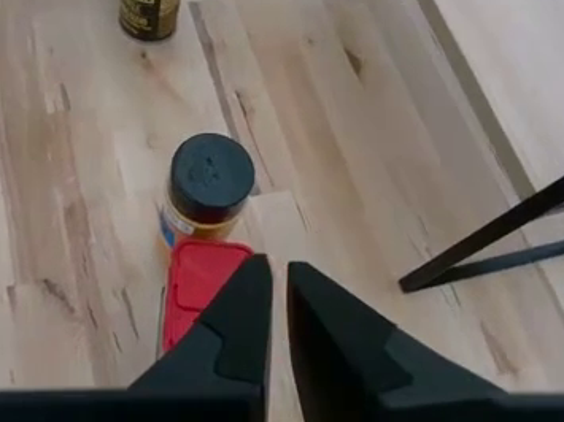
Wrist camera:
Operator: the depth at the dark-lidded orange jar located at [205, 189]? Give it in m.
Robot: Maybe 0.262 meters.
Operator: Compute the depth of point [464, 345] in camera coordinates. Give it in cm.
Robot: Point [464, 345] sits about 39.4 centimeters away.
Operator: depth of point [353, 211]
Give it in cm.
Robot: Estimated at 41.2 centimeters.
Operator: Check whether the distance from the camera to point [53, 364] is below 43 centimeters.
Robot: yes
